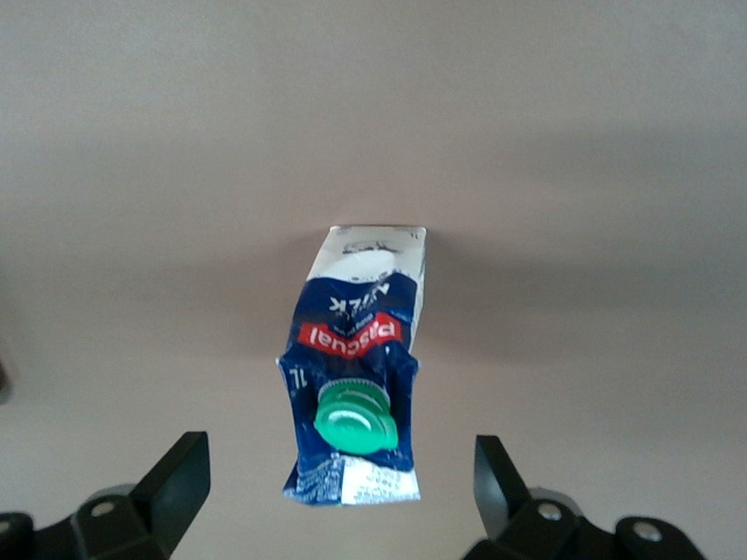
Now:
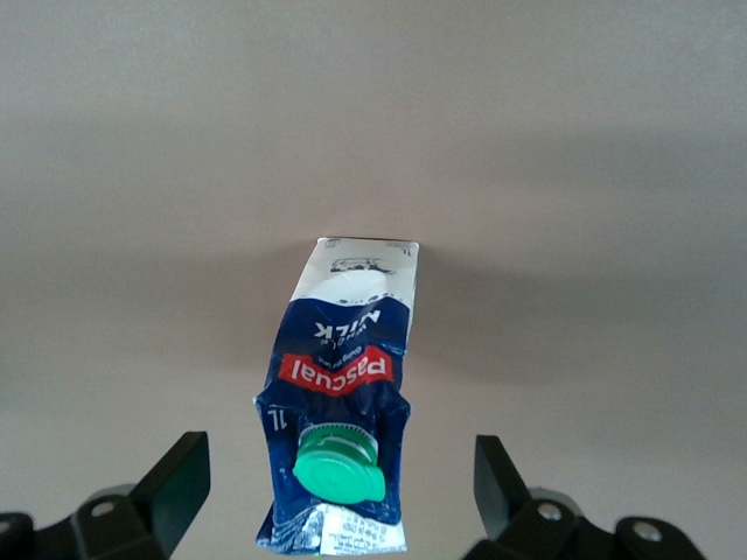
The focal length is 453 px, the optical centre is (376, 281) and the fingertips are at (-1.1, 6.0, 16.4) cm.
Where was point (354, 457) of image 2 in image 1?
[369, 408]
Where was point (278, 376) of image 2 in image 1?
[297, 340]
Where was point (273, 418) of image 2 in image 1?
[295, 377]
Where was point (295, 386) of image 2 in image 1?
[314, 350]
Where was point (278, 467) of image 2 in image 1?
[300, 421]
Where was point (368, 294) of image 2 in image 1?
[378, 271]
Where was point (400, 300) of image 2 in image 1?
[408, 275]
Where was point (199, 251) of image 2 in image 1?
[217, 245]
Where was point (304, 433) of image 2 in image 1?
[322, 390]
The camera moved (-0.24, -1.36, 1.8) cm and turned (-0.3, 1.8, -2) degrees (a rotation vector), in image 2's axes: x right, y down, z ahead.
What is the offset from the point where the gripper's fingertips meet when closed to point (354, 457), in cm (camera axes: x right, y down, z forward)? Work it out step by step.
Same point in image 1: (369, 408)
Lens distortion: small
With the camera's turn undone = (369, 408) rotated by (0.3, -1.8, 2) degrees = (350, 405)
Parallax in y = 405 − 457 = -52 px
Pixels from centre = 405 − 281 = 124 px
Depth = (focal length × move down − pixels from centre × move ahead) ÷ parallax = (453 × (-1.36) − 124 × 1.8) ÷ (-52) = (-616.08 − 223.2) ÷ (-52) = -839.28 ÷ (-52) = 16.1 cm
Right of the camera = (x − centre x) × depth ÷ focal length = (354 − 376) × 16.1 ÷ 453 = -0.8 cm
Down from the camera = (y − centre y) × depth ÷ focal length = (457 − 281) × 16.1 ÷ 453 = 6.3 cm
Offset = (right, down, depth) − fingertips = (-0.8, 6.3, 16.1) − (-1.1, 6.0, 16.4) = (0.3, 0.3, -0.3) cm
Would closing now pinch that exact spot? yes
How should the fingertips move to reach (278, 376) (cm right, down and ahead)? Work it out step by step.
Same point in image 1: (297, 340)
Lens distortion: small
With the camera's turn undone = (297, 340) rotated by (0.3, -1.8, 2) degrees = (280, 335)
Parallax in y = 335 − 376 = -41 px
Pixels from centre = 335 − 281 = 54 px
Depth = (focal length × move down − pixels from centre × move ahead) ÷ parallax = (453 × (-1.36) − 54 × 1.8) ÷ (-41) = (-616.08 − 97.2) ÷ (-41) = -713.28 ÷ (-41) = 17.4 cm
Right of the camera = (x − centre x) × depth ÷ focal length = (278 − 376) × 17.4 ÷ 453 = -3.8 cm
Down from the camera = (y − centre y) × depth ÷ focal length = (376 − 281) × 17.4 ÷ 453 = 3.6 cm
Offset = (right, down, depth) − fingertips = (-3.8, 3.6, 17.4) − (-1.1, 6.0, 16.4) = (-2.7, -2.4, 1.0) cm
Would closing now pinch that exact spot? no
